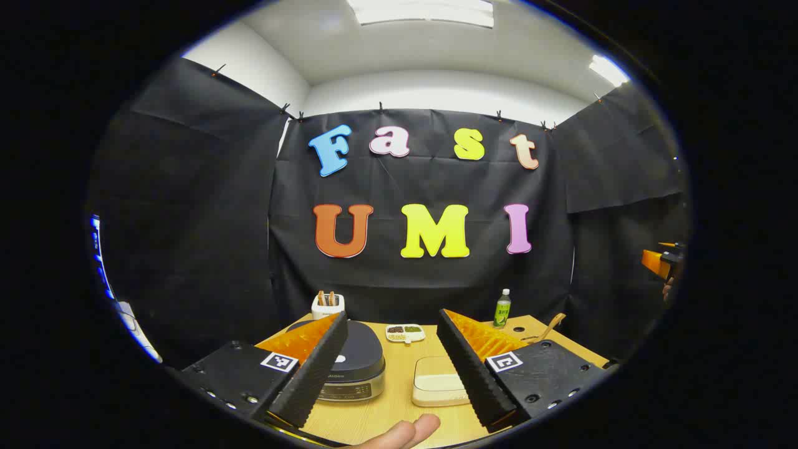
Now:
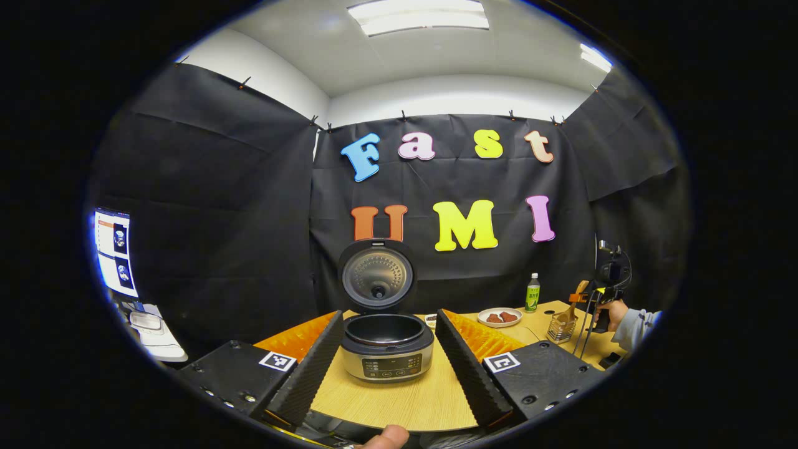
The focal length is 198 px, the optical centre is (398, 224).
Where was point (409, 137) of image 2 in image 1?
[384, 131]
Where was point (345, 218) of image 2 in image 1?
[307, 216]
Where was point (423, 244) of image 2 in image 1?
[388, 248]
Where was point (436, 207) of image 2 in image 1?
[405, 209]
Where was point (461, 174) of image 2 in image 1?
[436, 175]
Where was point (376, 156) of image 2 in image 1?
[346, 149]
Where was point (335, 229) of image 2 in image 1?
[296, 227]
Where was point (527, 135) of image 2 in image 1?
[513, 138]
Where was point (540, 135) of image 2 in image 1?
[527, 140]
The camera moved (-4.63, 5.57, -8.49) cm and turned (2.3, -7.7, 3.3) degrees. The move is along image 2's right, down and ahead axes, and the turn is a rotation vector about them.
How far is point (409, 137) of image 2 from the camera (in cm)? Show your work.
Match in image 1: (384, 131)
Lens distortion: too large to triangulate
Depth by eye ~ 113.5 cm
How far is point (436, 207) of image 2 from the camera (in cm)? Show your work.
Match in image 1: (405, 209)
Lens distortion: small
With the camera's turn undone = (405, 209) rotated by (-2.3, 7.7, -3.3) degrees = (431, 216)
Parallax in y = 216 - 207 = 9 px, too small to triangulate
Depth by eye ~ 102.4 cm
